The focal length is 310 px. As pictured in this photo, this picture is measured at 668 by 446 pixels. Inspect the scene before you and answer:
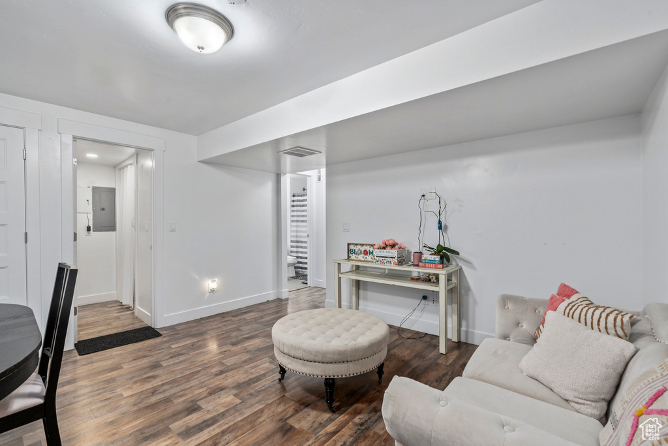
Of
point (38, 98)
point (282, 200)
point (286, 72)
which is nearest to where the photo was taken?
point (286, 72)

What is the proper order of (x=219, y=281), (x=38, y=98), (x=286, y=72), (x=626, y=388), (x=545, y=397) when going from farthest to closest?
(x=219, y=281) → (x=38, y=98) → (x=286, y=72) → (x=545, y=397) → (x=626, y=388)

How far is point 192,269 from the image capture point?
396 cm

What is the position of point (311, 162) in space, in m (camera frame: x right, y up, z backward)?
(-0.30, 0.81, -4.15)

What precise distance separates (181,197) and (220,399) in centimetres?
257

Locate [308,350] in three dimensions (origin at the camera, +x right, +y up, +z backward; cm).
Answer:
(-17, -84, -203)

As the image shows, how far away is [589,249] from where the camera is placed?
8.38 ft

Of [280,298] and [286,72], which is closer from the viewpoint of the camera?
[286,72]

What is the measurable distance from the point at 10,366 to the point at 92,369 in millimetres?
1912

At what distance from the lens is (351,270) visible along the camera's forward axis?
13.0 feet

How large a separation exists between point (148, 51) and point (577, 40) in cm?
247

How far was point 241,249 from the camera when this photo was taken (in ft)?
14.8

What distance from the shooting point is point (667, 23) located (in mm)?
1320

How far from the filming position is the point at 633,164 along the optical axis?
2367 millimetres

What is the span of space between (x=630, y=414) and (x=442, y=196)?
2.66m

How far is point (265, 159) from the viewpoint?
155 inches

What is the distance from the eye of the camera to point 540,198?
9.11 ft

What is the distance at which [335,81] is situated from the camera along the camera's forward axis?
2.45 metres

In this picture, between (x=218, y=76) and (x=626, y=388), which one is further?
(x=218, y=76)

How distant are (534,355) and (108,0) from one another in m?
2.83

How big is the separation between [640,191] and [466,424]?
260 cm

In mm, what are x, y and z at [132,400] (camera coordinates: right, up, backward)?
(-1403, -1233, -2135)

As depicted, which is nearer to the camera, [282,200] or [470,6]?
[470,6]
